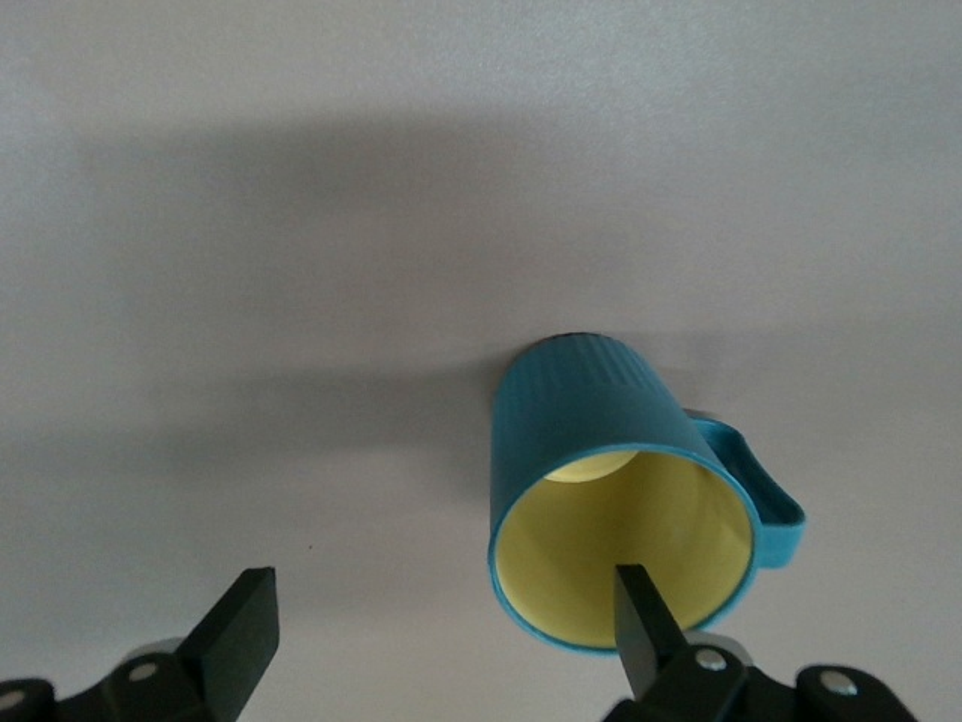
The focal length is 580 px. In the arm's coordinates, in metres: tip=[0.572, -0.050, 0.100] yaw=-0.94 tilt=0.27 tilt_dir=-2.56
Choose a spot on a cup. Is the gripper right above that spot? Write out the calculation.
Cup: at (609, 489)
Where the gripper would land: (459, 413)
Error right in the image ≈ 0.066 m
Error up in the image ≈ -0.033 m
Image right, in the arm's axes = (cos(yaw), sin(yaw)) = (cos(-0.94), sin(-0.94)) = (0.590, -0.808)
Image up, in the arm's axes = (-sin(yaw), cos(yaw)) = (0.808, 0.590)
Move = error right * image right + error up * image up = 0.066 * (0.590, -0.808) + (-0.033) * (0.808, 0.590) = (0.012, -0.073) m
Goal = tip + move = (0.572, -0.050) + (0.012, -0.073) = (0.584, -0.123) m
Distance to move = sqrt(0.012^2 + (-0.073)^2) = 0.074 m
Lined up (within 0.02 m)? 0.074 >= 0.02, so no
